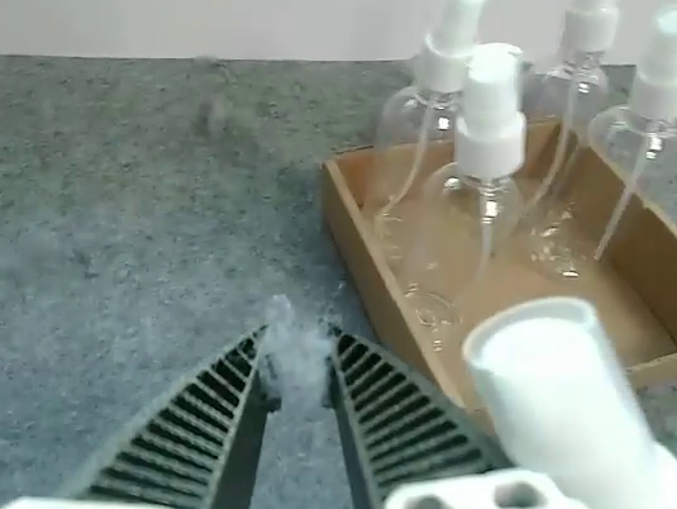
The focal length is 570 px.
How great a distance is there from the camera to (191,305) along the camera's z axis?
0.936ft

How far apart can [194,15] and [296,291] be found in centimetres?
23.3

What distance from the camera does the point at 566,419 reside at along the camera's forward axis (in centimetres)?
7.2

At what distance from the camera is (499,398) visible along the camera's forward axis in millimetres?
75

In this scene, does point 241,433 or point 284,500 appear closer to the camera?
point 241,433

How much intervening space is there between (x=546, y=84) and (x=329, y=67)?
7.67 inches

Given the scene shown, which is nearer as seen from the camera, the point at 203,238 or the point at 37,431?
the point at 37,431

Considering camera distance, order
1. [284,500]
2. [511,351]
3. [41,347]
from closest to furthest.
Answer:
[511,351] → [284,500] → [41,347]

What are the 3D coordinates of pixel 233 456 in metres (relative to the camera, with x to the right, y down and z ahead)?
(-0.018, 0.034, 0.095)

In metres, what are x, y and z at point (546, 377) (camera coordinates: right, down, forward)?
(0.025, 0.015, 0.072)

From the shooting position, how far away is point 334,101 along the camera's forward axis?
40.6 centimetres

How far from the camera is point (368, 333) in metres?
0.283

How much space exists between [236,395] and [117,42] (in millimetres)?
383

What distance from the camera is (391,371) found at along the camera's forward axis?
0.365 ft

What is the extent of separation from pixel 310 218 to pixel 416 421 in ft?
0.790

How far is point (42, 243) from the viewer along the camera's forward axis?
0.993 ft

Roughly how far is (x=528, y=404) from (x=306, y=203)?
10.77 inches

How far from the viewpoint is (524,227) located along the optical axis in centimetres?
33.7

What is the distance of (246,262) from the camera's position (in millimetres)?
306

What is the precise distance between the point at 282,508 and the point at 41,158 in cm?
25.5

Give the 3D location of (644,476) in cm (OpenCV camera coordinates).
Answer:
(3.8, 2.8, 7.4)

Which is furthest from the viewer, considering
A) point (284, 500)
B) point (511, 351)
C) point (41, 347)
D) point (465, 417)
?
point (41, 347)

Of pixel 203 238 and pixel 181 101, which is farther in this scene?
pixel 181 101
